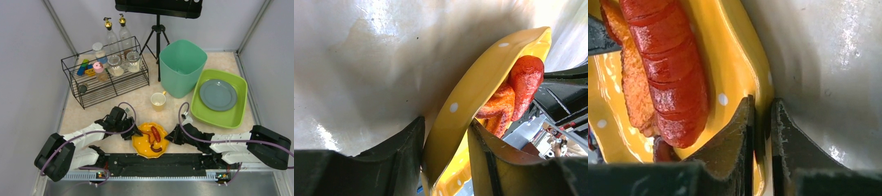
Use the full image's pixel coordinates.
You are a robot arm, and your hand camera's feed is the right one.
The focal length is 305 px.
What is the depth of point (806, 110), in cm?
13.8
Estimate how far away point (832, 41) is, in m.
0.120
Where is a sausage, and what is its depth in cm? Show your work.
Pixel: (662, 53)
Edge pixels: (642, 64), (698, 48)
Span in the image = √((698 − 642)² + (64 − 48)²) = 58 px
True span ≈ 2.8 cm
Distance from the camera = focal length × true span / span in the image = 305 × 2.8 / 58 = 14.7 cm
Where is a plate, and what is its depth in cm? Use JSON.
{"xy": [739, 43], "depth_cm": 12.7}
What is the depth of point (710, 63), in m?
0.159
